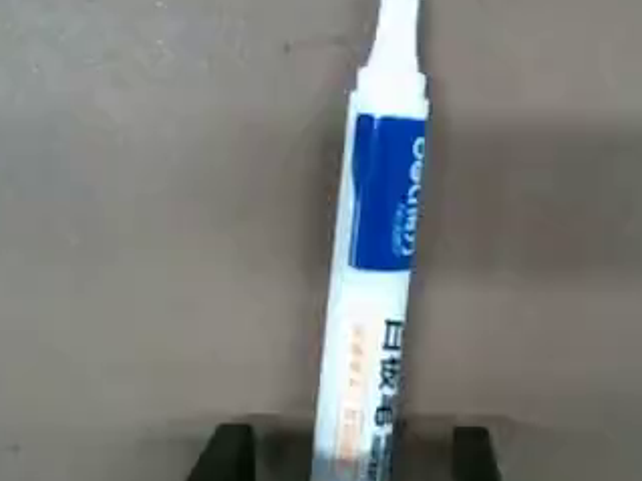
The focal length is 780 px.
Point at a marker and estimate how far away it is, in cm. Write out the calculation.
Position in the image: (373, 323)
Opposite edges: (328, 303), (406, 312)
Span in the image = sqrt((406 - 328)^2 + (312 - 303)^2) = 79 px
Actual span: about 1.5 cm
Depth = focal length * actual span / span in the image = 780 * 1.5 / 79 = 14.8 cm
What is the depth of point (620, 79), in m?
0.15
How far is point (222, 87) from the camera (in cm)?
15.3
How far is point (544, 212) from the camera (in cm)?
15.6
